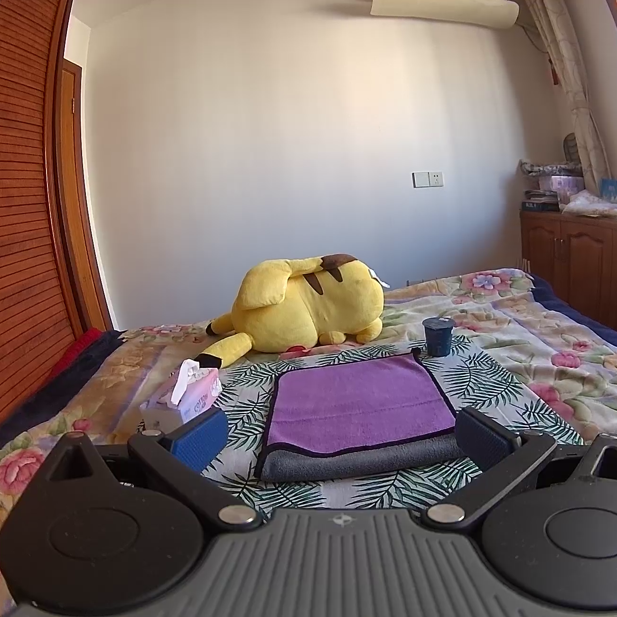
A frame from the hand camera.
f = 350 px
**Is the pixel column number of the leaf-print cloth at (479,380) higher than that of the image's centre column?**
Yes

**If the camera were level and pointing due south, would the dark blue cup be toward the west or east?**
West

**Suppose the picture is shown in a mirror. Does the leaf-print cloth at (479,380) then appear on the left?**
Yes

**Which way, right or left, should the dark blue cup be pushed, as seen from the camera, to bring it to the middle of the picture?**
Left

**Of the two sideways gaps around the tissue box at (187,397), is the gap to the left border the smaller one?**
Yes

